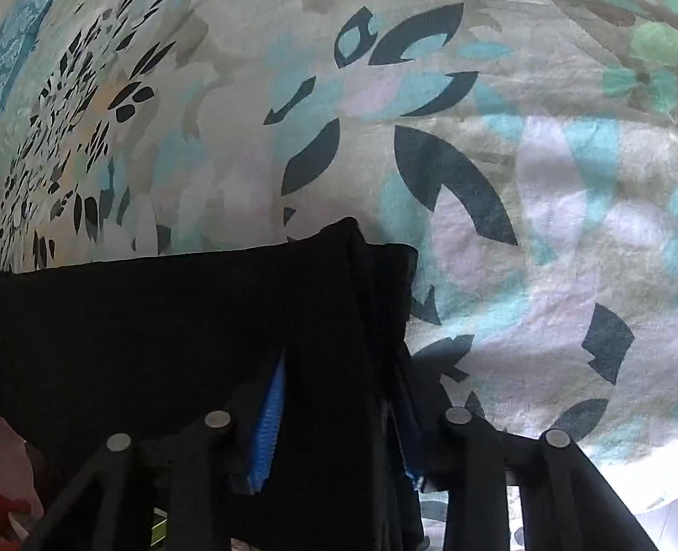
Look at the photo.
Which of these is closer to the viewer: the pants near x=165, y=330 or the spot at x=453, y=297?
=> The spot at x=453, y=297
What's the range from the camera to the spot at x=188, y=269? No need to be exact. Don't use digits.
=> One hundred forty-three millimetres
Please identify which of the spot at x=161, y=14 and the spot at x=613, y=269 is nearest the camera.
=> The spot at x=613, y=269
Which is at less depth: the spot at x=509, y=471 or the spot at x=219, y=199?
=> The spot at x=509, y=471
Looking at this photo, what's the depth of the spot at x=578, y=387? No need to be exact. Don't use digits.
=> Ninety-three millimetres
